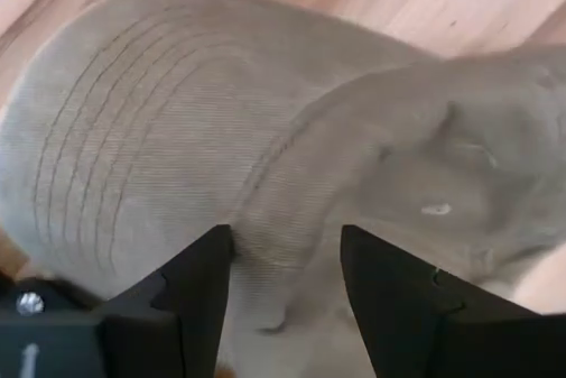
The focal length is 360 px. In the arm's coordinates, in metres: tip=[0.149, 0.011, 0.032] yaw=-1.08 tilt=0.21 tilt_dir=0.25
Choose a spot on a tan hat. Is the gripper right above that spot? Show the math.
Tan hat: pixel (214, 108)
Going straight down, the gripper lands at: (286, 241)
Error right in the picture ~ -0.022 m
Error up in the picture ~ 0.041 m
Picture right, in the arm's axes = (cos(yaw), sin(yaw)) = (cos(-1.08), sin(-1.08)) = (0.471, -0.882)
Picture up, in the arm's axes = (-sin(yaw), cos(yaw)) = (0.882, 0.471)
Move = error right * picture right + error up * picture up = -0.022 * (0.471, -0.882) + 0.041 * (0.882, 0.471) = (0.026, 0.039) m
Target = tip + move = (0.149, 0.011) + (0.026, 0.039) = (0.175, 0.050) m
Distance to move = sqrt(0.026**2 + 0.039**2) = 0.047 m
Lined up (within 0.02 m)? 0.047 >= 0.02, so no
